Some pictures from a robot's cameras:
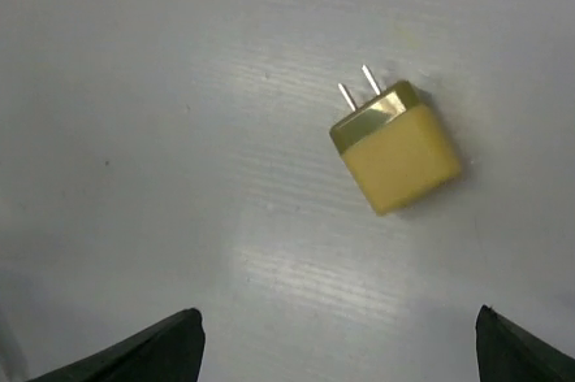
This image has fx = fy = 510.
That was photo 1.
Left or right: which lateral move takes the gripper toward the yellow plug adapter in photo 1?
right
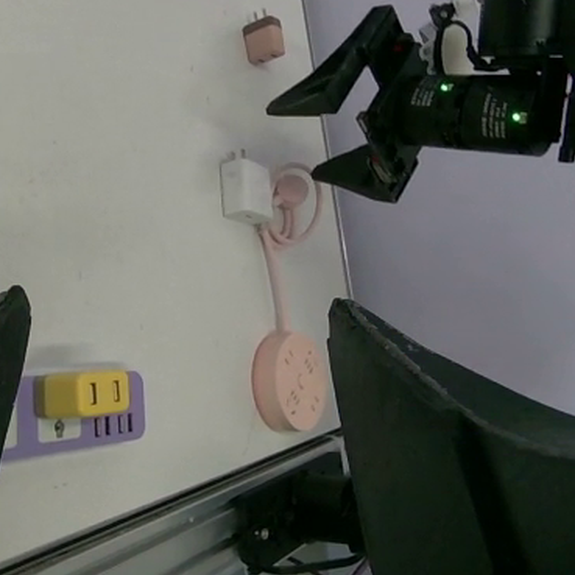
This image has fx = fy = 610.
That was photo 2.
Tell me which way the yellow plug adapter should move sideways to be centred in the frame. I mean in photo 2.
right
